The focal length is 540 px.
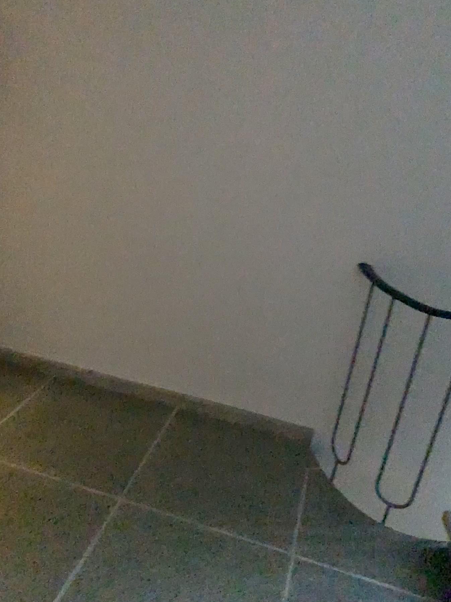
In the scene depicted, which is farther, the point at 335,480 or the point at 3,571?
the point at 335,480

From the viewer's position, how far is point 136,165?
7.63 feet

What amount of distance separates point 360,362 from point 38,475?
1426 mm

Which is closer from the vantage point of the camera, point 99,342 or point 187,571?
point 187,571

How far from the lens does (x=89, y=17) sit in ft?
7.16

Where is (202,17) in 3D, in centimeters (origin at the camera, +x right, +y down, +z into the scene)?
(-9, -111, 208)

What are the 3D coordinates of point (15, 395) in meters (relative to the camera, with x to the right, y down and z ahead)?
(-1.01, 0.46, 2.59)

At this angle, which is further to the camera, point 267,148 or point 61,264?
point 61,264

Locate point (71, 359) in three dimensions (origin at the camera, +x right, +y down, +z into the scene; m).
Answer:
(-0.79, 0.30, 2.75)

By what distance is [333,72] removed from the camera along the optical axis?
2.01m

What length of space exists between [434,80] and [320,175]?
523 mm

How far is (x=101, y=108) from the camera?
2274mm

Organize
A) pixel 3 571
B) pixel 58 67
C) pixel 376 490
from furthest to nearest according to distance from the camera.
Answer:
1. pixel 376 490
2. pixel 58 67
3. pixel 3 571

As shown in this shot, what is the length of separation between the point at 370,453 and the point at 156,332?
1157 mm

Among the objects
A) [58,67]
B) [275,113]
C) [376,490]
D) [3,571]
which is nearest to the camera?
[3,571]

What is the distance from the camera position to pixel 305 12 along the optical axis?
1971 mm

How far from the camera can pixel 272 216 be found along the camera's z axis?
2259mm

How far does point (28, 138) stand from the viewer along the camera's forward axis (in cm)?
241

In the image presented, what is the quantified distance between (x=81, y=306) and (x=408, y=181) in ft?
5.28

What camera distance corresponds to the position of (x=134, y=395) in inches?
106

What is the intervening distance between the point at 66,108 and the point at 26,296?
0.96 m

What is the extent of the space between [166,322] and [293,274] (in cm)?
65

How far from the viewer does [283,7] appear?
1987mm
